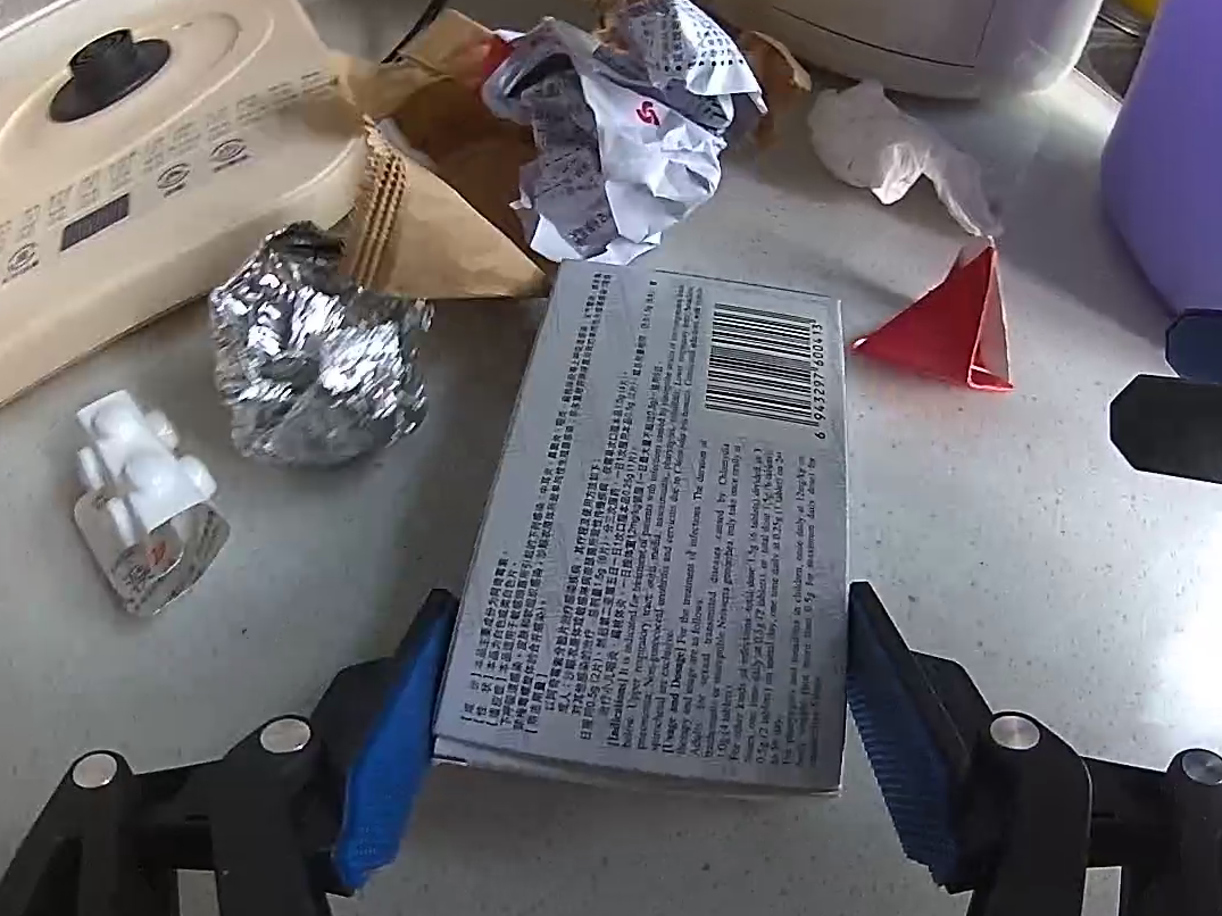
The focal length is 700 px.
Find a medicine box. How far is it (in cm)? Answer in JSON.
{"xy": [653, 535], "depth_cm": 11.5}
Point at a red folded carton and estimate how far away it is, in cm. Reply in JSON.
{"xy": [942, 325], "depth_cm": 15.7}
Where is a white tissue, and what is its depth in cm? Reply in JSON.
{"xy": [886, 149], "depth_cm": 19.0}
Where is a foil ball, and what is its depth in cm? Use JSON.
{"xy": [316, 365], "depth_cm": 12.1}
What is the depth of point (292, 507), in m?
0.135
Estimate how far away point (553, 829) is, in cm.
10.6
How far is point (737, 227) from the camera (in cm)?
19.5
